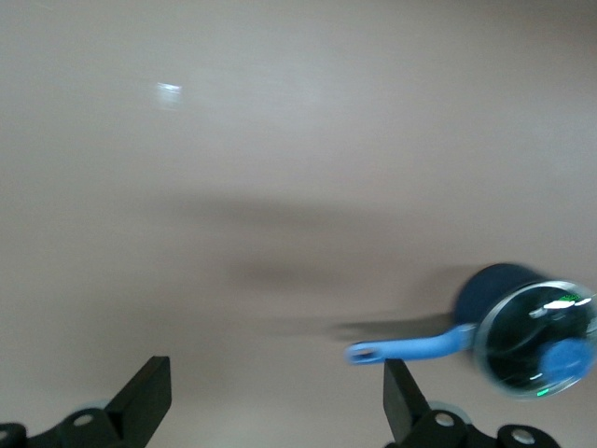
The pot at 532,341 — how far ahead of the fingertips along the approach axis? Round it. Answer in a sentence. -> Only counting the approach direction, the pot at 532,341 is forward of the fingertip plane by 28 centimetres.
To grab the pot at 532,341, do I steer left or right? Answer in a sentence. -> Relative to the gripper, the pot at 532,341 is on the right.
